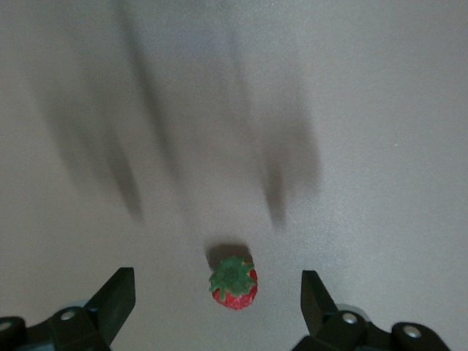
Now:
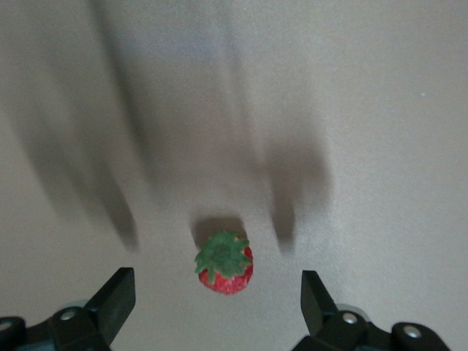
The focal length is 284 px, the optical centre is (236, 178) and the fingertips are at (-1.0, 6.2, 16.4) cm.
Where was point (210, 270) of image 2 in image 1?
[222, 289]
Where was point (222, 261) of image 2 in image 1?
[231, 282]
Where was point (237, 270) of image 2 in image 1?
[243, 290]
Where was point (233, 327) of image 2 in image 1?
[242, 338]
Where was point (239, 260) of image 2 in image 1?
[245, 281]
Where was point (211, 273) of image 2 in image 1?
[222, 291]
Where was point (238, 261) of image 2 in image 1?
[244, 282]
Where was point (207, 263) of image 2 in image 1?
[219, 284]
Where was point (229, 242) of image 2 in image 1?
[237, 266]
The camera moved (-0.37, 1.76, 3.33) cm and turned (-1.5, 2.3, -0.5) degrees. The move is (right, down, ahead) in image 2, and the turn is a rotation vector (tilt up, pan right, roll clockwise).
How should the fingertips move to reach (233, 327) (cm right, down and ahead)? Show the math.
Same point in image 1: (242, 338)
Lens distortion: small
With the camera's turn undone = (242, 338) rotated by (1.5, -2.3, 0.5) degrees = (229, 328)
Parallax in x = 229 − 233 = -4 px, too small to triangulate
Estimated depth ≈ 18.9 cm
Right of the camera = (x − centre x) × depth ÷ focal length = (233 − 236) × 18.9 ÷ 284 = -0.2 cm
Down from the camera = (y − centre y) × depth ÷ focal length = (327 − 178) × 18.9 ÷ 284 = 9.9 cm
Offset = (right, down, depth) − fingertips = (-0.2, 9.9, 18.9) − (-1.0, 6.2, 16.4) = (0.8, 3.7, 2.5) cm
Between the fingers? no
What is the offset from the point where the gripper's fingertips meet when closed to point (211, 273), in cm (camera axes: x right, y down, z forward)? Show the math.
Same point in image 1: (222, 291)
Lens distortion: small
With the camera's turn undone = (222, 291) rotated by (1.5, -2.3, 0.5) degrees = (210, 283)
Parallax in y = 283 − 273 = 10 px
Pixels from centre = 283 − 178 = 105 px
Depth = (focal length × move down − pixels from centre × move ahead) ÷ parallax = (284 × 1.76 − 105 × 3.33) ÷ 10 = (499.84 − 349.65) ÷ 10 = 150.19 ÷ 10 = 15.0 cm
Right of the camera = (x − centre x) × depth ÷ focal length = (211 − 236) × 15.0 ÷ 284 = -1.3 cm
Down from the camera = (y − centre y) × depth ÷ focal length = (273 − 178) × 15.0 ÷ 284 = 5.0 cm
Offset = (right, down, depth) − fingertips = (-1.3, 5.0, 15.0) − (-1.0, 6.2, 16.4) = (-0.3, -1.2, -1.4) cm
Between the fingers? maybe
